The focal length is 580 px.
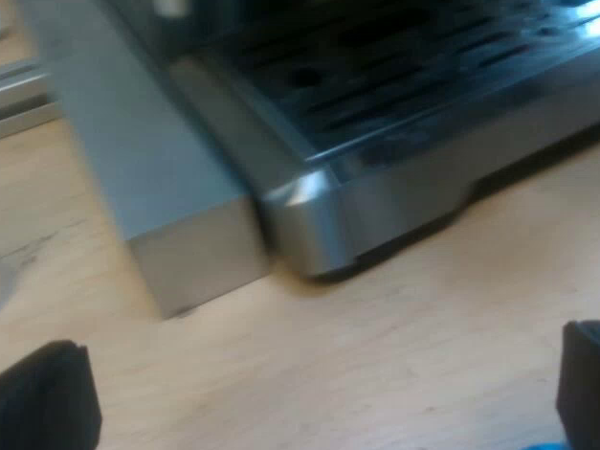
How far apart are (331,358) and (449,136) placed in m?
0.102

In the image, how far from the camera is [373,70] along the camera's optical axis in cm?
26.7

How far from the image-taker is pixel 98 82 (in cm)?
28.9

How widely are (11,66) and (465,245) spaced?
28.9 centimetres

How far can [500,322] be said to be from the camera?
231 mm

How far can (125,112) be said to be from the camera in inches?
10.57

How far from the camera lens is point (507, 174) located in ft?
0.953

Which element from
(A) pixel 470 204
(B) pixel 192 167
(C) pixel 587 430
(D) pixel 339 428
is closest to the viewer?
(C) pixel 587 430

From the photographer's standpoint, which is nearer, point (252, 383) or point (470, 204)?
point (252, 383)

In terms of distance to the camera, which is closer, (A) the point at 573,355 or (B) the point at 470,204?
(A) the point at 573,355

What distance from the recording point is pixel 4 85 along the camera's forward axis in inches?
13.61

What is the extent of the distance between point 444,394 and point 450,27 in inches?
6.97

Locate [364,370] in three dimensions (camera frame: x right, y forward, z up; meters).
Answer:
(0.025, 0.221, -0.056)

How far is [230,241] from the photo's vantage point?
0.234m

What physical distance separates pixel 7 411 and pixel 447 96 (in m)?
0.211

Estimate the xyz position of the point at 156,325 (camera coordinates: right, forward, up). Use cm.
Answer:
(-6.1, 24.5, -4.2)

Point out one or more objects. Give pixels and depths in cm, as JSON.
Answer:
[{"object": "pale wooden table", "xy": [395, 359], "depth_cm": 22.3}, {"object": "brushed-steel espresso machine", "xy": [309, 201], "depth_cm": 22.0}, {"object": "dark slotted drip tray", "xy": [395, 62], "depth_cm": 26.9}]

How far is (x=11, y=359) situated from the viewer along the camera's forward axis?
0.240 meters
